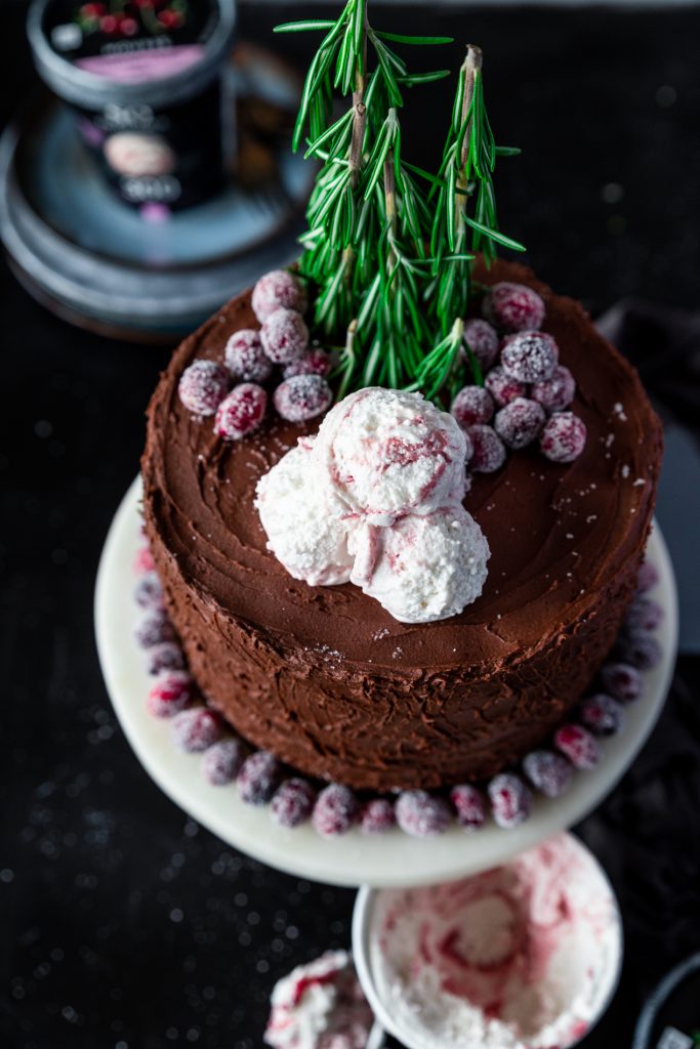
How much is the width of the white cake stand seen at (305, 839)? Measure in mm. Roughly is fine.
201
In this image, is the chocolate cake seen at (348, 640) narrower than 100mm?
no
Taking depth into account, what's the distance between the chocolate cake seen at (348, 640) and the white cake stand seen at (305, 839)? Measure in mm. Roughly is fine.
133
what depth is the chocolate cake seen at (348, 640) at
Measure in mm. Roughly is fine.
622
